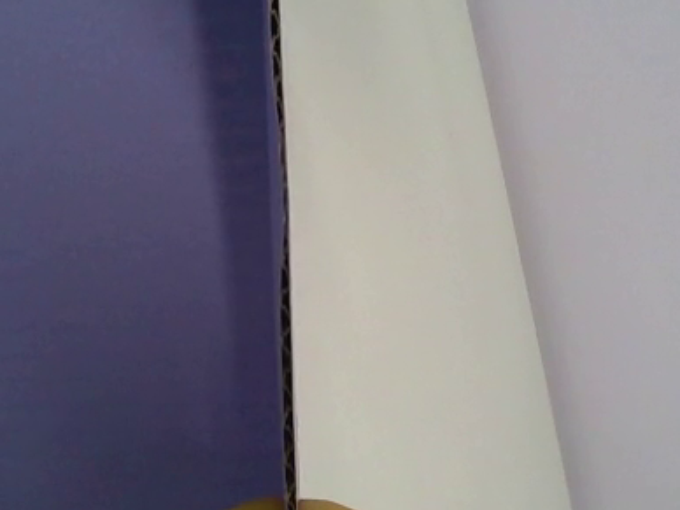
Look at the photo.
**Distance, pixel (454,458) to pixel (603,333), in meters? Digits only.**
0.178

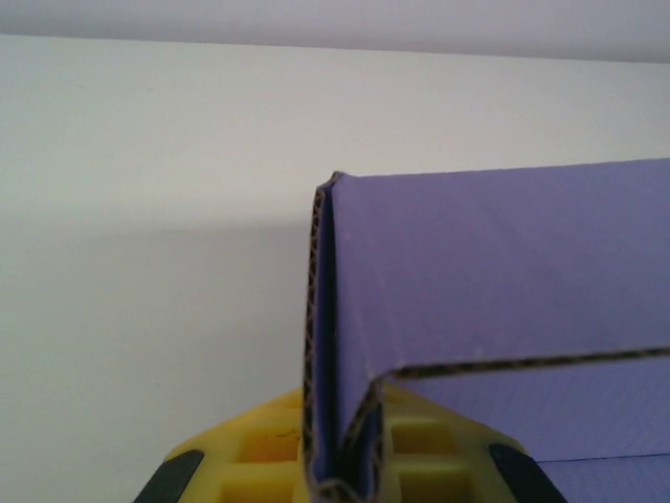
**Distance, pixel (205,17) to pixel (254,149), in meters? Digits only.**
0.219

